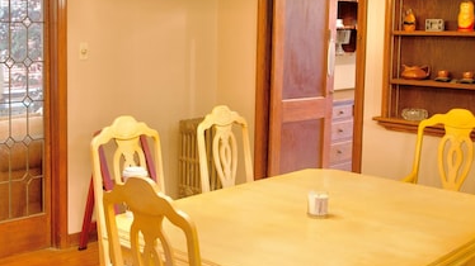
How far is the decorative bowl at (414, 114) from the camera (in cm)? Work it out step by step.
Edge pixels: (400, 114), (428, 116)
Actual size ≈ 16.8 cm
Size in the image = √((428 - 400)² + (116 - 114)²) = 28 px
Focal length ≈ 650 px
Distance = focal length · actual size / size in the image = 650 · 16.8 / 28 = 390.0 cm
